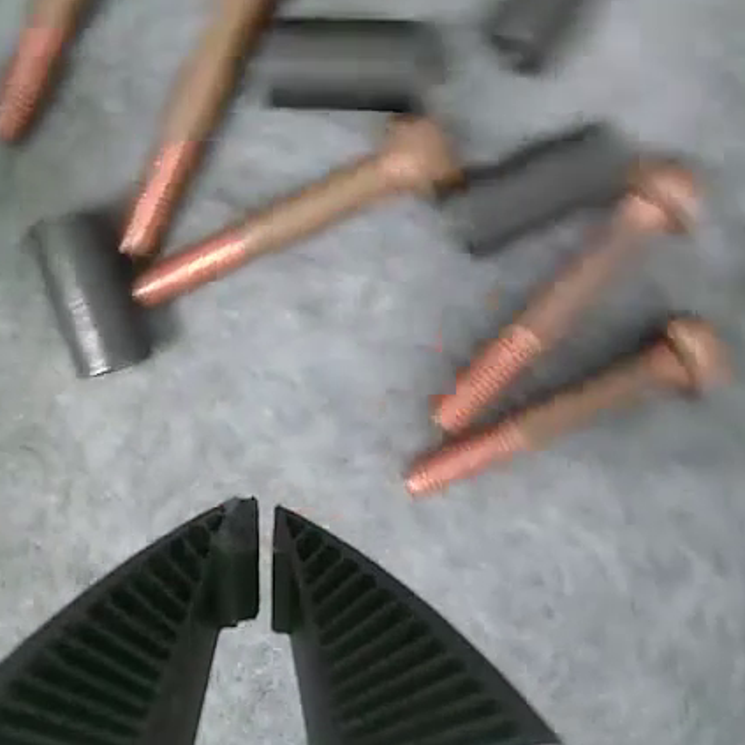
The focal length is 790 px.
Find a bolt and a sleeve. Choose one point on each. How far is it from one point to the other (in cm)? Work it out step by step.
Bolt: at (286, 221), depth ≈ 17.3 cm
Sleeve: at (88, 295), depth ≈ 17.1 cm
Gap in the image plane ≈ 4.6 cm
Depth gap = 17.3 - 17.1 = 0.2 cm
Distance = √(gap in the image plane² + depth gap²) = √(4.6² + 0.2²) = 4.6 cm
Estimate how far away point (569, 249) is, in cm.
18.4
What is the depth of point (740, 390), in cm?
19.0
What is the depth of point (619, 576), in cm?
19.9
